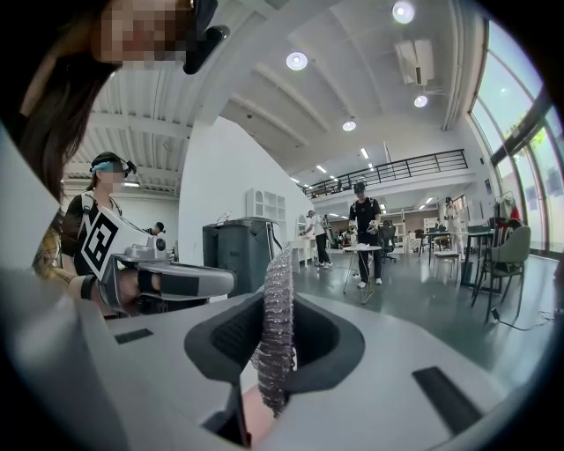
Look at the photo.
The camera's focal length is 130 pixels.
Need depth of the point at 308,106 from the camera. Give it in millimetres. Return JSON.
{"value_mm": 3896}
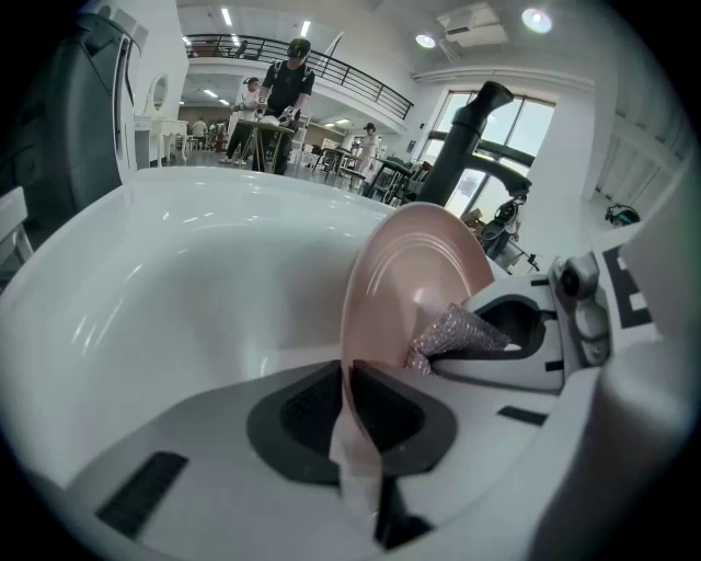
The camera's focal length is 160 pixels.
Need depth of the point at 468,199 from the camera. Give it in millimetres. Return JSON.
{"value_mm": 3274}
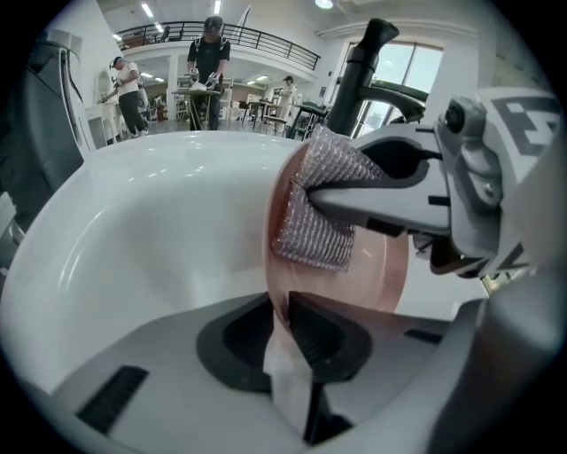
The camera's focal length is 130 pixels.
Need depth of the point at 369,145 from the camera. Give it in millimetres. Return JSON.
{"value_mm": 78}
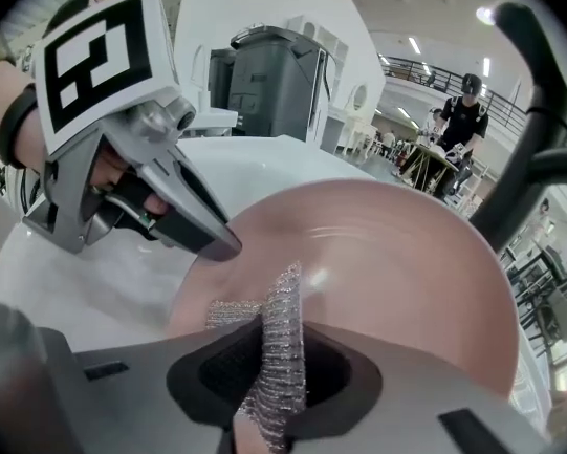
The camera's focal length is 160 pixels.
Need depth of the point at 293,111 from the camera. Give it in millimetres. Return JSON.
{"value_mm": 898}
